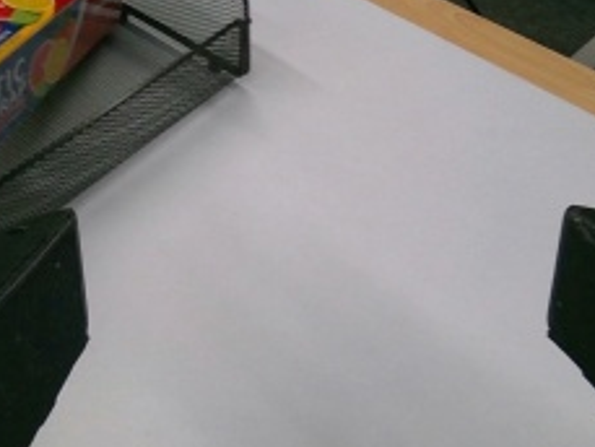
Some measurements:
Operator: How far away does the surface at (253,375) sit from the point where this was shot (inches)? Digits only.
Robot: 11.4
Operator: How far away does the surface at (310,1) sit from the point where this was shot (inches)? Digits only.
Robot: 18.7
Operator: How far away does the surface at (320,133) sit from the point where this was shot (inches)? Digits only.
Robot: 15.2
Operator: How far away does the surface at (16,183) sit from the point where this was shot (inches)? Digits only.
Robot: 11.3
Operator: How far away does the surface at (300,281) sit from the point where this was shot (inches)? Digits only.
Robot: 12.6
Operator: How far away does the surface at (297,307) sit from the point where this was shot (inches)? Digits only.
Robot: 12.2
